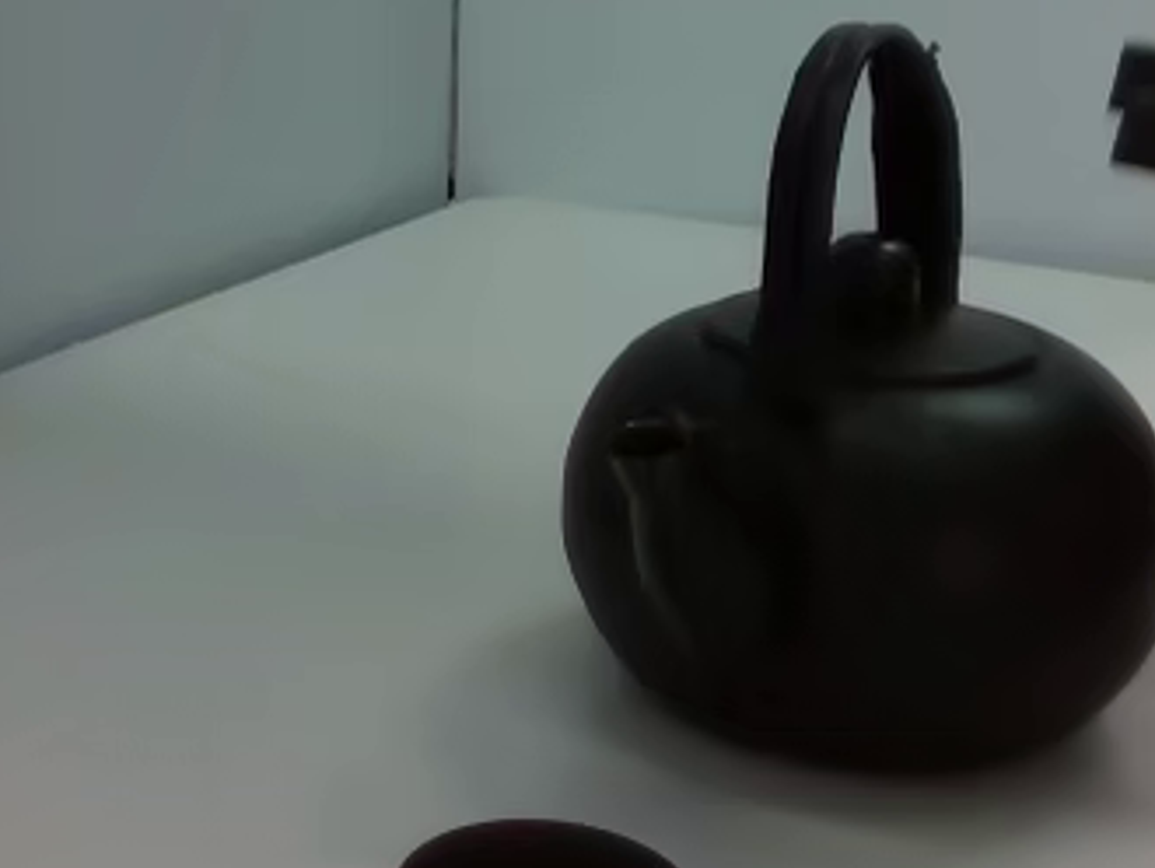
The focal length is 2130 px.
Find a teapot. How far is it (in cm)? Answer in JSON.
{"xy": [876, 526], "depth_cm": 43.1}
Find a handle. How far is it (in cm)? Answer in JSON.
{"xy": [915, 124], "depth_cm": 49.7}
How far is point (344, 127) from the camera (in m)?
0.949
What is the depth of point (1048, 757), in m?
0.474
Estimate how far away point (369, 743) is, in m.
0.478
